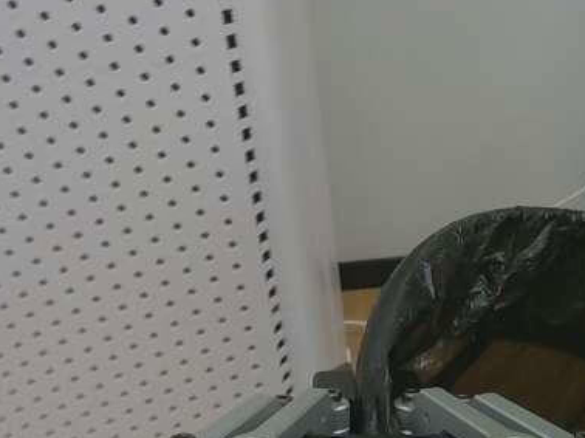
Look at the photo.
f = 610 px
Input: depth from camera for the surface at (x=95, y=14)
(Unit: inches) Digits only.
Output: 13.9
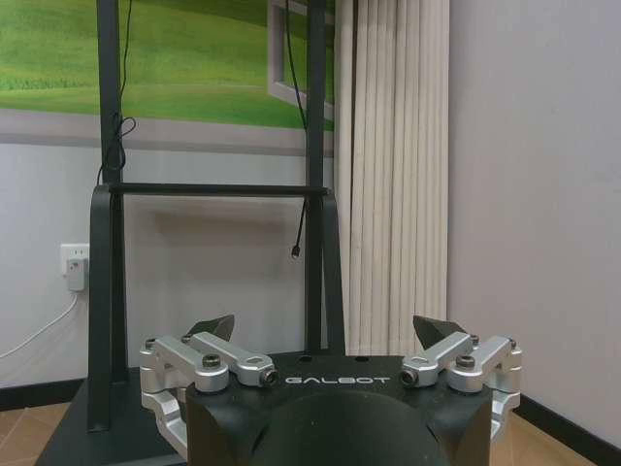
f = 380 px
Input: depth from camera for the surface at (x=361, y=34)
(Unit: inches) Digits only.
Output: 41.2
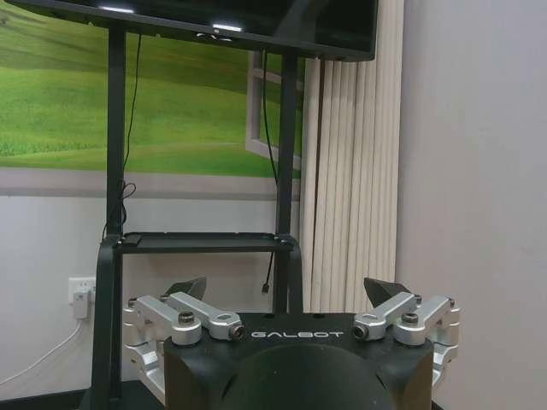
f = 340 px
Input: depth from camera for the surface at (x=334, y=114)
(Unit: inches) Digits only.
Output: 43.5
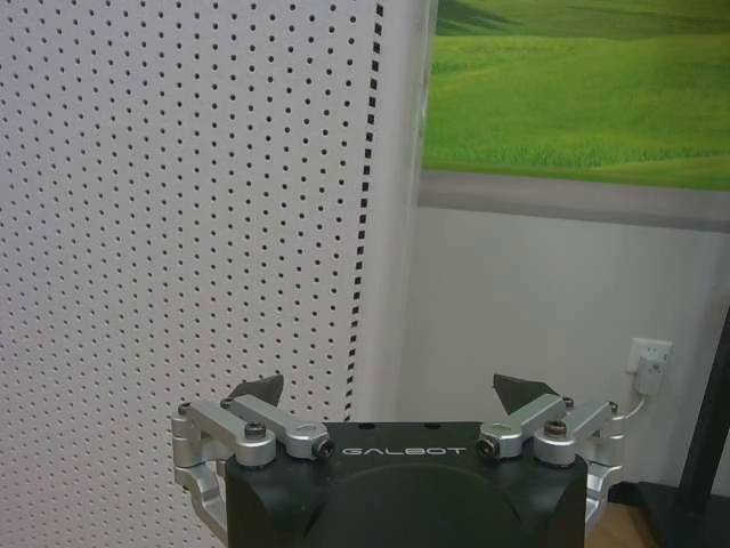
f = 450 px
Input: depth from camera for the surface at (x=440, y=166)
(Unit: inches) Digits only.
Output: 39.0
